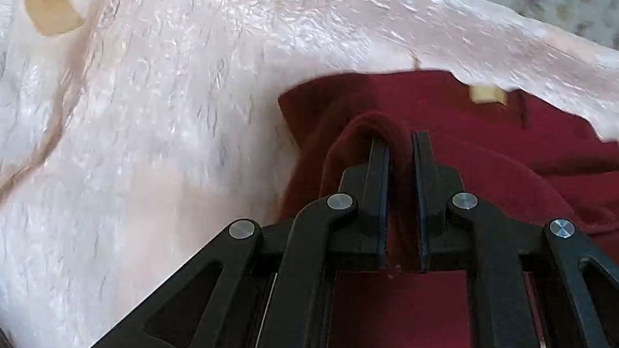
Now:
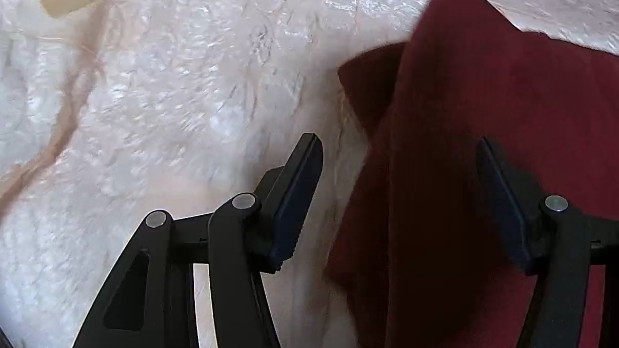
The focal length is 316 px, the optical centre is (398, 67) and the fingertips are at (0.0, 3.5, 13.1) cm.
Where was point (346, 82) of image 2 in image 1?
[284, 108]
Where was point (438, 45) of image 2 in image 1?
[359, 80]
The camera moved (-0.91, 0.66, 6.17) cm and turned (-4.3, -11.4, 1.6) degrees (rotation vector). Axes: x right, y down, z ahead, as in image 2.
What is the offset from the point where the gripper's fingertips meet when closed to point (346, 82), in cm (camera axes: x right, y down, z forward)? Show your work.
Same point in image 1: (284, 108)
Lens distortion: small
Corrected for the turn = (284, 108) rotated by (4.3, 11.4, -1.6) degrees = (352, 85)
Disparity in x = 352 - 346 = 6 px, too small to triangulate
Depth: about 17.9 cm
Right of the camera = (x - centre x) * depth / focal length = (346 - 398) * 17.9 / 316 = -2.9 cm
Down from the camera = (y - centre y) * depth / focal length = (82 - 67) * 17.9 / 316 = 0.8 cm
Offset = (right, down, depth) - fingertips = (-2.9, 0.8, 17.9) - (0.0, 3.5, 13.1) = (-2.9, -2.7, 4.8) cm
Is that point where the fingertips would close? no
